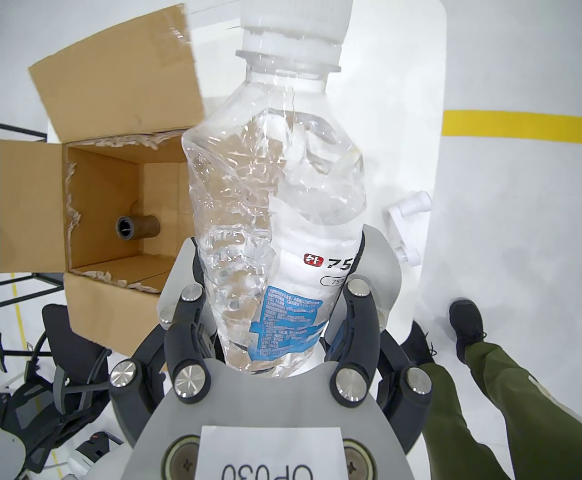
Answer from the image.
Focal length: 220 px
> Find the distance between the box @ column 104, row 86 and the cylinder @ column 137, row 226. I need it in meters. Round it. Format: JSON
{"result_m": 0.25}
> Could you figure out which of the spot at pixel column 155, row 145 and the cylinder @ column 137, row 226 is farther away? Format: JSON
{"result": "cylinder @ column 137, row 226"}
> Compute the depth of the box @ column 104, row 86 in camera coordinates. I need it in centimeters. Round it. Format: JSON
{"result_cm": 27}
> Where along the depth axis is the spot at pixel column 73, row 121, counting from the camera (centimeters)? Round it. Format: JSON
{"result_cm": 31}
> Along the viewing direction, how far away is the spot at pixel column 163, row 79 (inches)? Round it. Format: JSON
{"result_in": 9}
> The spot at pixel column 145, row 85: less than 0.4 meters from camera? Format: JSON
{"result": true}
